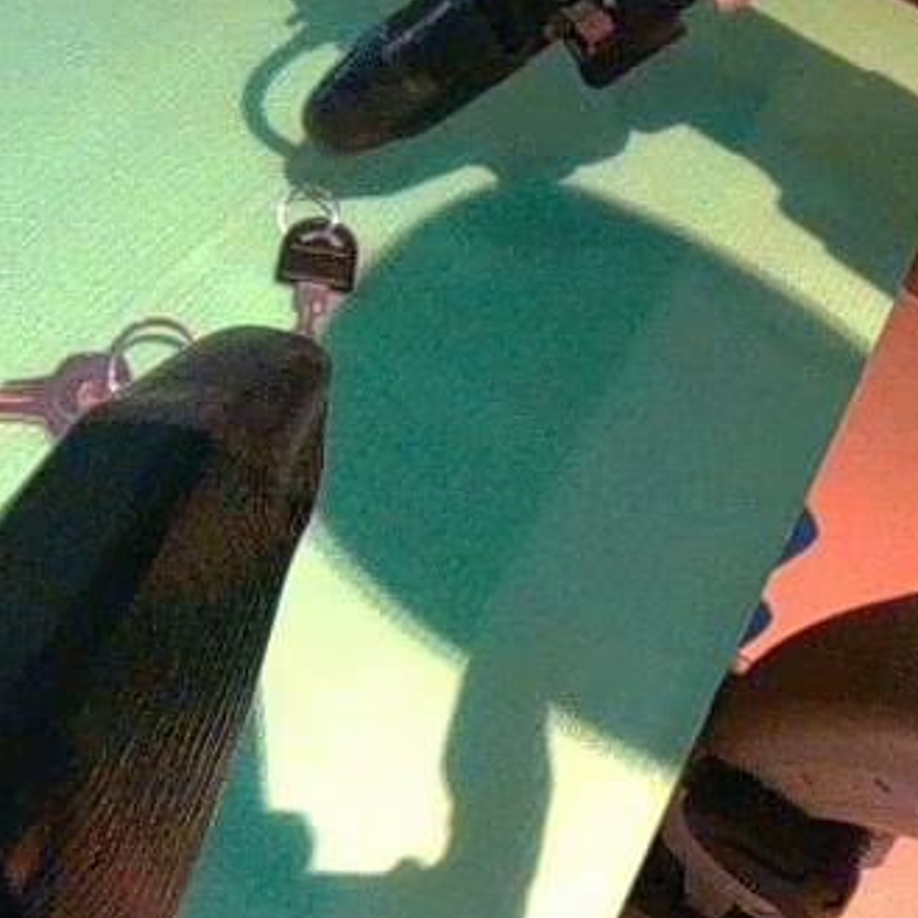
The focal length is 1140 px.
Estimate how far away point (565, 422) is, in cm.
29.3
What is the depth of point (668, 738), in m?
0.25
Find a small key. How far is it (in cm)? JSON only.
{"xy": [316, 260], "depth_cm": 29.3}
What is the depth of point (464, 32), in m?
0.27
